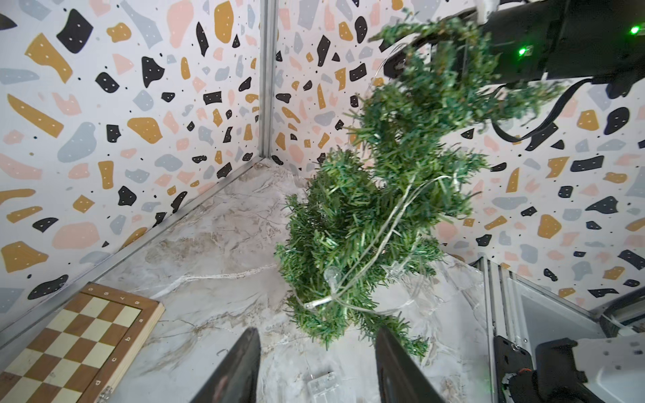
Query: The point at (496,169) — depth?
Result: About 51.1 cm
Query: In this image, which is closer: the point at (101,78) or the point at (428,141)?
Result: The point at (428,141)
Query: Estimate the distance from the camera to the point at (195,252).
Result: About 47.0 cm
Query: Quick sanity check: the point at (125,241) more than 100 cm out from the camera? Reply YES or NO.
Result: NO
Query: Between the point at (133,265) and the point at (174,166), which is nearer the lens?
Result: The point at (133,265)
Query: how far is the point at (174,166) from the point at (496,169) in real life
Result: About 71.8 cm
